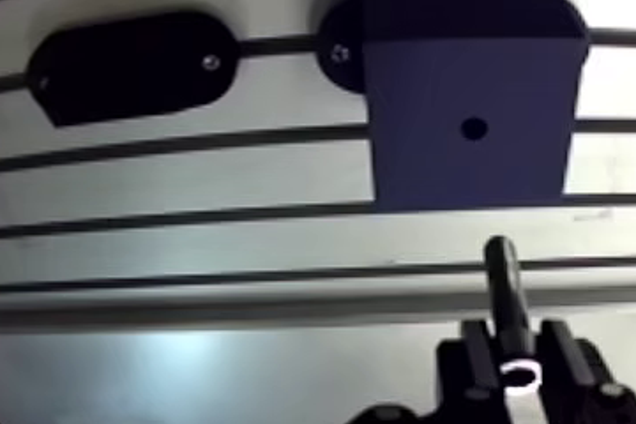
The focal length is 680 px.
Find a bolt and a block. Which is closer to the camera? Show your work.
Bolt: at (502, 285), depth ≈ 18.4 cm
Block: at (470, 106), depth ≈ 22.8 cm
Comparison: 18.4 < 22.8
Closer: bolt
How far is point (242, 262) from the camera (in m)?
0.39
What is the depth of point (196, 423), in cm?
50.0
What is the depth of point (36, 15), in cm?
26.0
